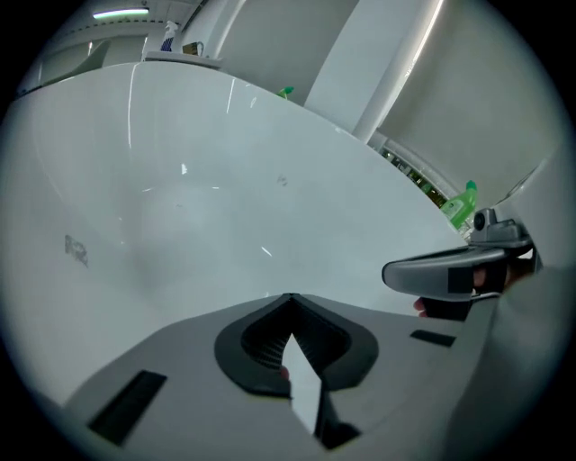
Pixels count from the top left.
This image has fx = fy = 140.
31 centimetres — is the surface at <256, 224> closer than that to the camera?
no
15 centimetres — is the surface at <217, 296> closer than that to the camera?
no
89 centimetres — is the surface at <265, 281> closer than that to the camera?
yes
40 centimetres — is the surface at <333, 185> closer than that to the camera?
yes
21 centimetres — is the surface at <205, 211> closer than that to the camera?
no
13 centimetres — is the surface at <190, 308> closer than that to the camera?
no
